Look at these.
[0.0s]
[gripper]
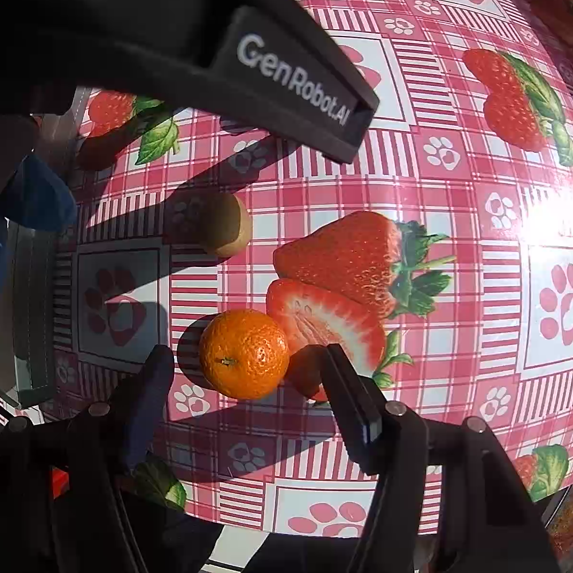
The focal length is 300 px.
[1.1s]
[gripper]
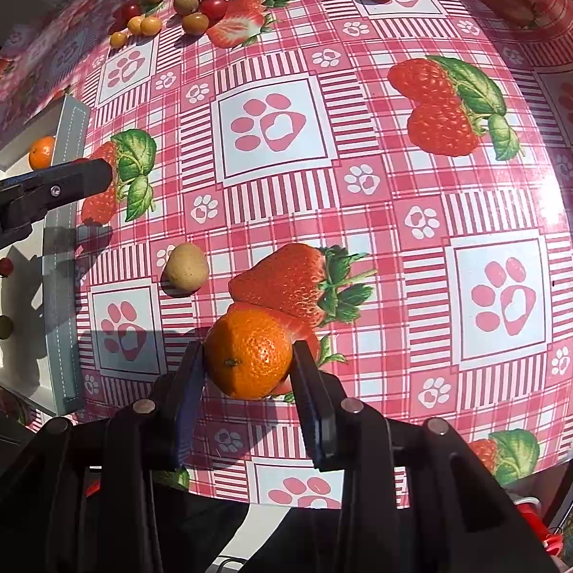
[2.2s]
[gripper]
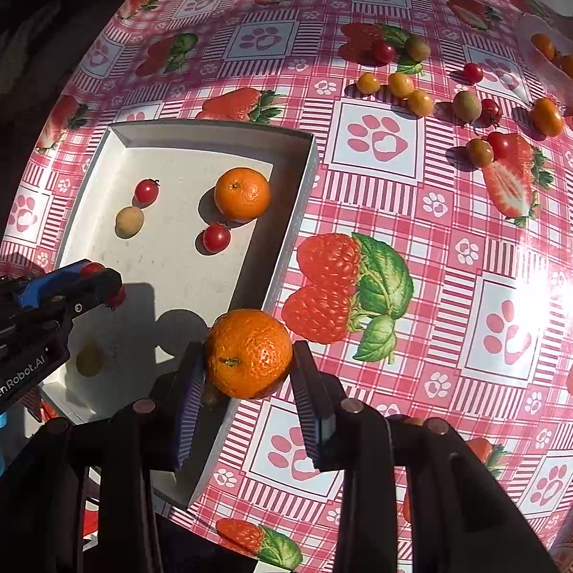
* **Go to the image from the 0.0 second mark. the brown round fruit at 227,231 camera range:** 0.119 m
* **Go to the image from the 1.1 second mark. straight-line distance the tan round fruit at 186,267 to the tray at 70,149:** 0.173 m
